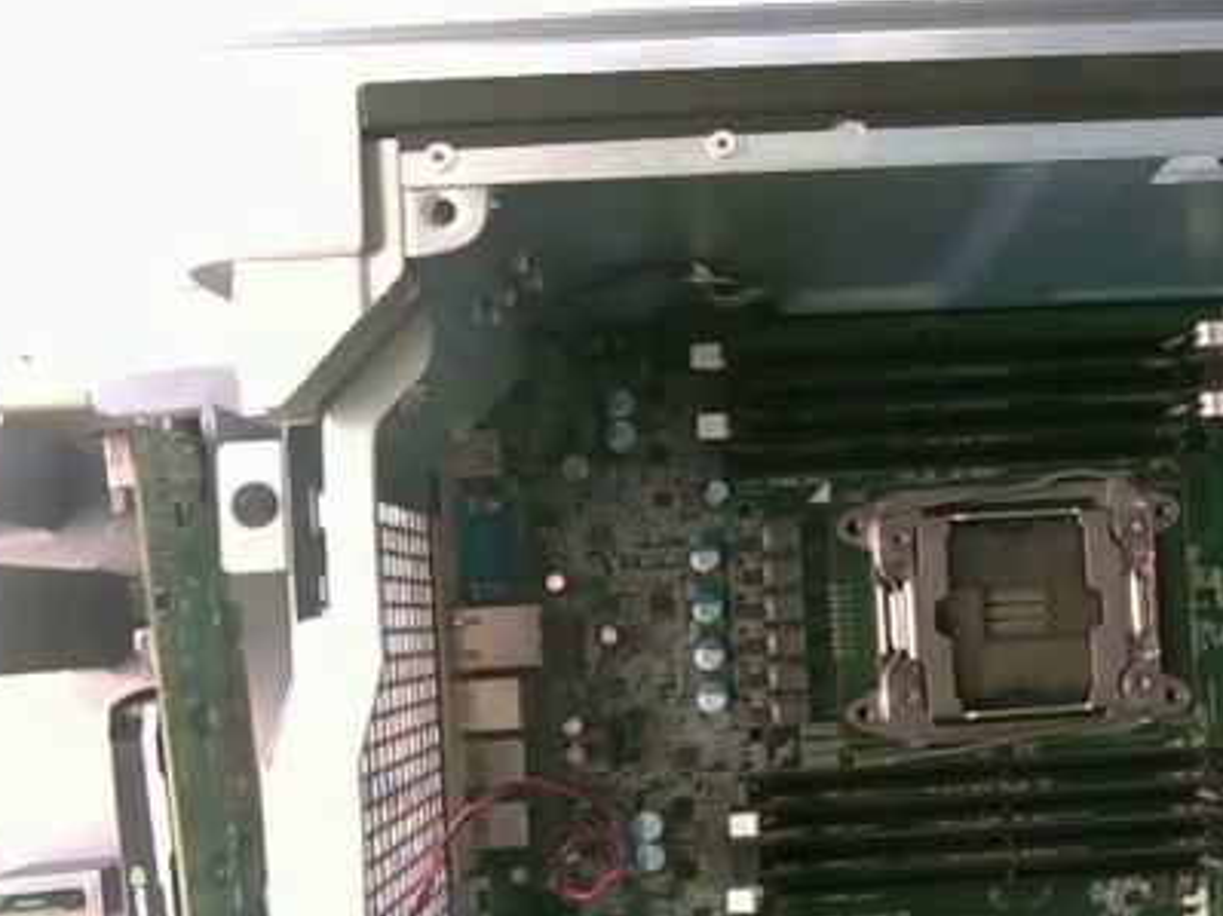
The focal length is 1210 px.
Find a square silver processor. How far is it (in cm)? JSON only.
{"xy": [1016, 589], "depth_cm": 36.0}
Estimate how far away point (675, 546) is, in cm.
36.0
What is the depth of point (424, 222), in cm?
21.4
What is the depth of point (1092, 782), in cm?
35.9
